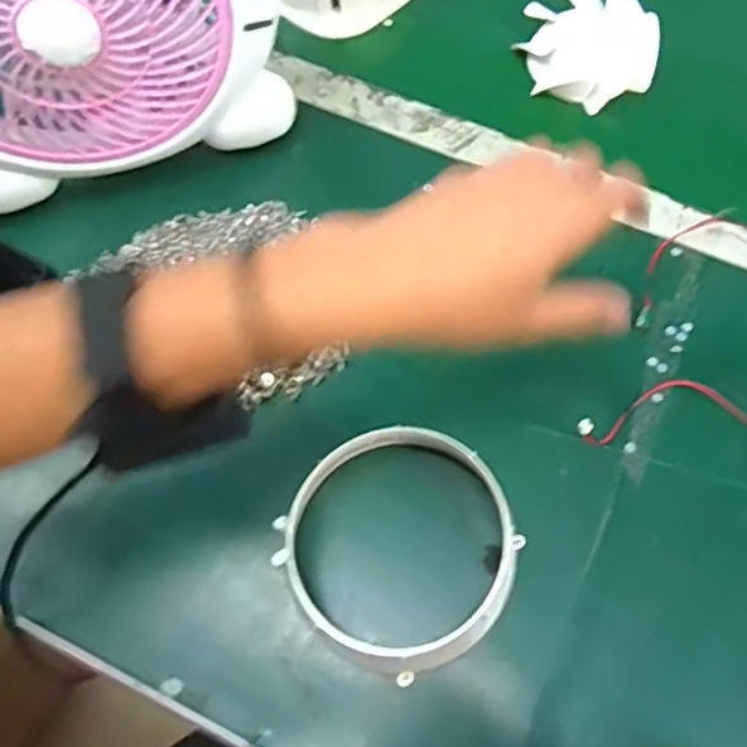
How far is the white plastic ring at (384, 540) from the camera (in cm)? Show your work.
Edge pixels: (317, 462), (488, 632)
Real size ≈ 13.2 cm
Size in the image = √((488 − 317)² + (632 − 462)²) = 241 px
Focal length ≈ 710 px
Depth = focal length × real size / size in the image = 710 × 13.2 / 241 = 38.9 cm
